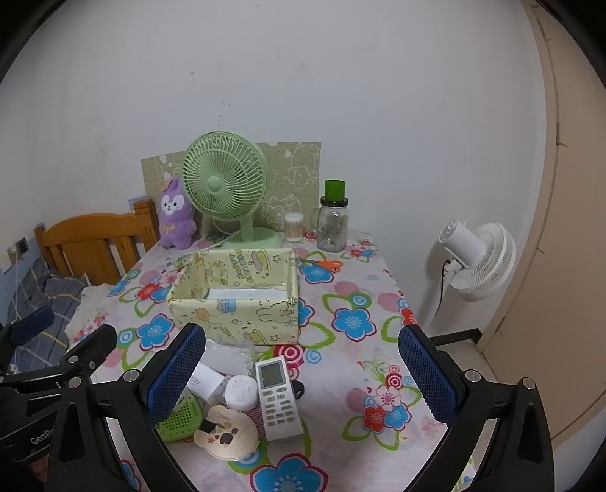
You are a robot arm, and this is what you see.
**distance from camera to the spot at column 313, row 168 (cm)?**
66.2 centimetres

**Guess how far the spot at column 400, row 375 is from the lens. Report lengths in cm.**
29.8 centimetres

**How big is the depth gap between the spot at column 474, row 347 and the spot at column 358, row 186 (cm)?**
40.3 centimetres

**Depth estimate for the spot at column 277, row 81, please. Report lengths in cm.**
52.2 centimetres

